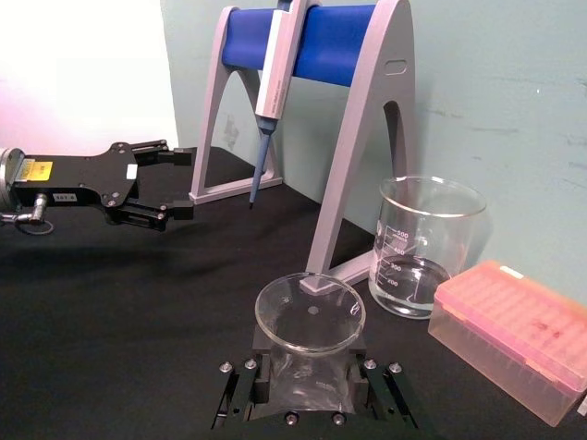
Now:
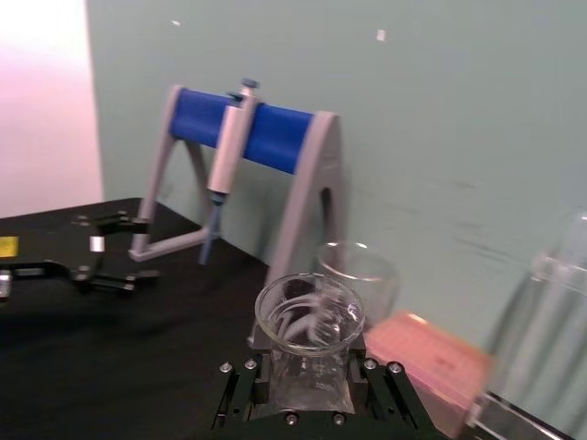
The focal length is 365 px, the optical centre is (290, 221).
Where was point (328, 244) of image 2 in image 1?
[397, 179]
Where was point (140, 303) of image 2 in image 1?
[191, 244]
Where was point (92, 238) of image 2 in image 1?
[128, 166]
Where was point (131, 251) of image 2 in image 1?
[190, 194]
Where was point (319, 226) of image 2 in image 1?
[387, 160]
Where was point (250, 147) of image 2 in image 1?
[301, 60]
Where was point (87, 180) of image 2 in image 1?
[162, 133]
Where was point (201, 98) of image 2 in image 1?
[251, 14]
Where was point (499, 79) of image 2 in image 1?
out of view
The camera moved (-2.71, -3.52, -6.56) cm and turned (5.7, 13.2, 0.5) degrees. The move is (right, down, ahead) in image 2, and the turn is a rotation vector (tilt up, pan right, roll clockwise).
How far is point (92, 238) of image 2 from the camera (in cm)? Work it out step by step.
In image 1: (128, 166)
Lens distortion: small
Corrected for the turn = (128, 166) rotated by (-5.7, -13.2, -0.5) degrees = (16, 200)
Shift in x = 16 − 92 = -76 px
Pixels from centre = 16 − 290 = -274 px
Depth = (focal length × move right − pixels from centre × move ahead) ÷ shift = (365 × (-2.71) − (-274) × (-6.56)) ÷ (-76) = (-989.15 − 1797.44) ÷ (-76) = -2786.59 ÷ (-76) = 36.7 cm
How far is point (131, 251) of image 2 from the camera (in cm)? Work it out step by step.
In image 1: (190, 194)
Lens distortion: small
Corrected for the turn = (190, 194) rotated by (-5.7, -13.2, -0.5) degrees = (92, 231)
Shift in x = 92 − 131 = -39 px
Pixels from centre = 92 − 290 = -198 px
Depth = (focal length × move right − pixels from centre × move ahead) ÷ shift = (365 × (-2.71) − (-198) × (-6.56)) ÷ (-39) = (-989.15 − 1298.88) ÷ (-39) = -2288.03 ÷ (-39) = 58.7 cm
